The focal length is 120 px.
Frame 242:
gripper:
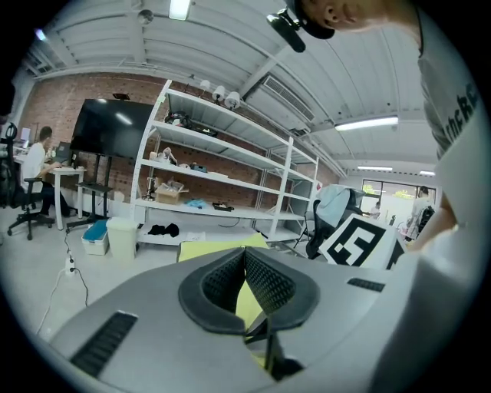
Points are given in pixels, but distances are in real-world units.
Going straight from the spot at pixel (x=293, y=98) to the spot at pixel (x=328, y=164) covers 3.11m.
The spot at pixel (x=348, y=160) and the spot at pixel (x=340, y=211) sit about 4.22m from each other.
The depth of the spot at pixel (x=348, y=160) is 3.35m.
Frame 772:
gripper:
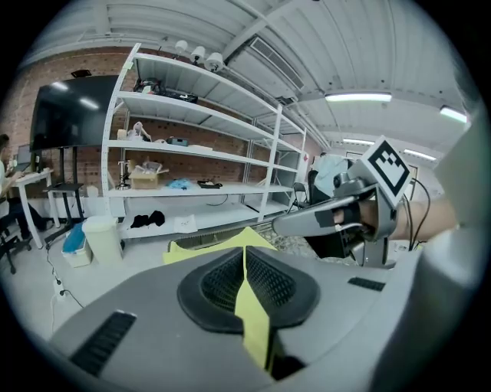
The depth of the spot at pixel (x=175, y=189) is 1.02m.
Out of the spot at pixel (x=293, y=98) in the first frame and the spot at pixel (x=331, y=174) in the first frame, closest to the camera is the spot at pixel (x=293, y=98) in the first frame.
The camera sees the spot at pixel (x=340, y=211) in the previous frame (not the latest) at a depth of 0.80m.
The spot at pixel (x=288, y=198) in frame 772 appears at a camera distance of 2.54m.
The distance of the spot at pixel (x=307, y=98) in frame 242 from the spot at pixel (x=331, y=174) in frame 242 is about 3.66m.
